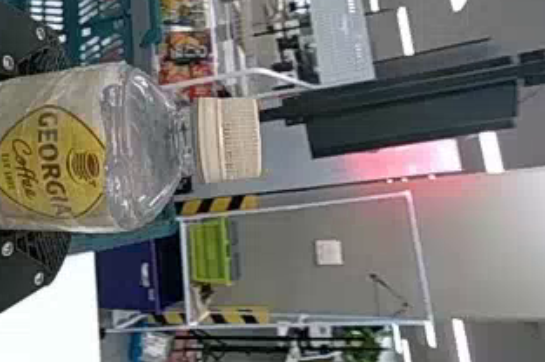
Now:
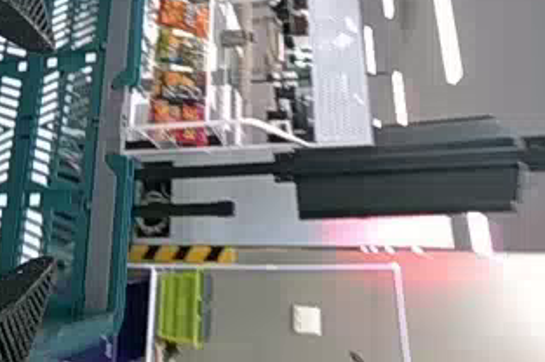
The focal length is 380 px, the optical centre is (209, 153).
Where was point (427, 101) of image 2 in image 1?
[433, 31]
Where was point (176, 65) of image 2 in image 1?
[179, 26]
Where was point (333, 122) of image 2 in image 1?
[336, 63]
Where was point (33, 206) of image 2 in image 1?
hidden
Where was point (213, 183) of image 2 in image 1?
hidden
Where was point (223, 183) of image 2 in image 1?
hidden
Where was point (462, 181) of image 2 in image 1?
[463, 103]
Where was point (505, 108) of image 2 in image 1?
[513, 29]
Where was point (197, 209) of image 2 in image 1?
hidden
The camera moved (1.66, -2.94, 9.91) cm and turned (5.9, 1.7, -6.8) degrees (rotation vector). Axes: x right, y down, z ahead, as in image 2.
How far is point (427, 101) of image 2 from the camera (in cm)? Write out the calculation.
Same point in image 1: (433, 31)
Lens distortion: small
Without the rotation = (433, 31) rotated by (-5.9, -1.7, 6.8) degrees = (423, 100)
Disparity in x = 423 − 427 = -4 px, too small to triangulate
Depth by eye ≈ 446.5 cm
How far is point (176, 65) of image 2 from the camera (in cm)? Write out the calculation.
Same point in image 1: (179, 26)
Lens distortion: small
Without the rotation = (179, 26) rotated by (-5.9, -1.7, 6.8) degrees = (181, 65)
Disparity in x = 181 − 176 = 5 px, too small to triangulate
Depth by eye ≈ 156.5 cm
